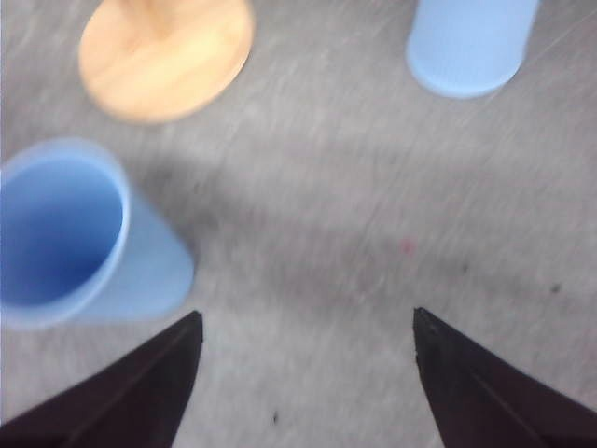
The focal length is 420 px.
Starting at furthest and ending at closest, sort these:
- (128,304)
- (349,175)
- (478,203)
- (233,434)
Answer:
(349,175) > (478,203) > (233,434) > (128,304)

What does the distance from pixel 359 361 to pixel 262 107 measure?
200 millimetres

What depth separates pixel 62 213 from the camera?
0.241 meters

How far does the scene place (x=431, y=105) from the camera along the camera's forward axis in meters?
0.308

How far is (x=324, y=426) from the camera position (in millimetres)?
251

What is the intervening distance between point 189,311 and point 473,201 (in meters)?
0.204

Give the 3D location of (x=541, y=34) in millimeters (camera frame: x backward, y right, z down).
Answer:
(-314, 174, -140)

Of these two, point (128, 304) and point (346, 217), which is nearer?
point (128, 304)

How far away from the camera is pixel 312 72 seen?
33.3cm

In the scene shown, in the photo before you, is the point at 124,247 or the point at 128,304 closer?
the point at 124,247

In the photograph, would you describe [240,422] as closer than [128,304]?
No

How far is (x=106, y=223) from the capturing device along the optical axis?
0.266 meters

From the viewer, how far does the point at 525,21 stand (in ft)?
0.863

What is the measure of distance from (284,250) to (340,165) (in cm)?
7.3

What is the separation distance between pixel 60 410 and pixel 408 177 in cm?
25.5

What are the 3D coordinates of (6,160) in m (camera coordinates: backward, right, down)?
(-0.349, -0.248, -0.052)

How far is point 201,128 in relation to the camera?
331mm

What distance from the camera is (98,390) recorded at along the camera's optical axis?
0.081m

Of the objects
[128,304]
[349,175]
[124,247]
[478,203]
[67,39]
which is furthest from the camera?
[67,39]

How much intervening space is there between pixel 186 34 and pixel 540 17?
0.276 meters

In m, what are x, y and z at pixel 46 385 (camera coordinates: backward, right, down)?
(-0.284, -0.175, 0.109)

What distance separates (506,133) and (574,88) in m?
0.060

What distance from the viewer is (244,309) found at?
280 mm
